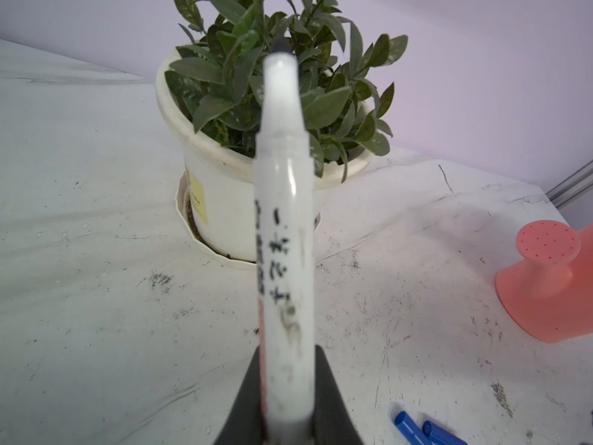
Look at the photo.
Checking: how far is the spot at (560,191) from my camera right now in cm? Return JSON. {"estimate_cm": 56.4}
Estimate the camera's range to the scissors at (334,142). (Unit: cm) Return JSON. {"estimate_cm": null}
Give the depth of the white pen at (285,231) relative to the camera. (Unit: cm) Return JSON. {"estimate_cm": 5.5}
Give the 3D distance separating the spot at (479,222) and the spot at (432,28). (Unit: cm) Return JSON. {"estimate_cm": 28.8}
